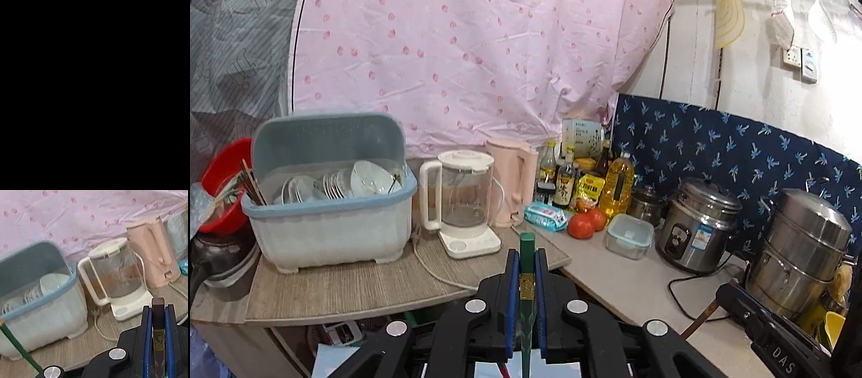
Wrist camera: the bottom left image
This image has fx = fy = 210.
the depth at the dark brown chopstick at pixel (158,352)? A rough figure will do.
About 114 millimeters.
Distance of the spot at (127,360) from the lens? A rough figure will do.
It's roughly 77 millimeters from the lens.
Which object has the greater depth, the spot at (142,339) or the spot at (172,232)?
The farther one is the spot at (172,232).
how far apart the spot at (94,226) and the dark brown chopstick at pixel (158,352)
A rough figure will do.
Around 768 millimeters.
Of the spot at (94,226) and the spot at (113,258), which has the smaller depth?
It's the spot at (113,258).
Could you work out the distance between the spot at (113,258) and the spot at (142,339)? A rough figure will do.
Roughly 561 millimeters in a straight line.
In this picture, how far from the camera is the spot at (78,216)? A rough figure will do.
812 millimeters from the camera.
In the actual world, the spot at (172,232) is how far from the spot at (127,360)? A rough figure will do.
About 916 millimeters, straight-line.
